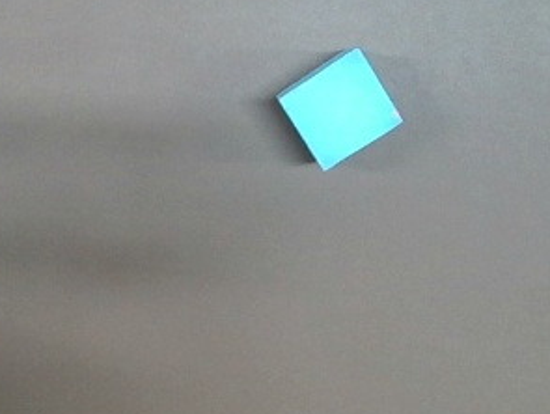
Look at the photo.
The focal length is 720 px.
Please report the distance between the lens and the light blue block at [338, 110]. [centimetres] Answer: 48.5
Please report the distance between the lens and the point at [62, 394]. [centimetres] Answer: 57.4
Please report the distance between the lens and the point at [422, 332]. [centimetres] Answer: 57.4
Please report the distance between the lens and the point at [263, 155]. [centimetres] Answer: 54.4
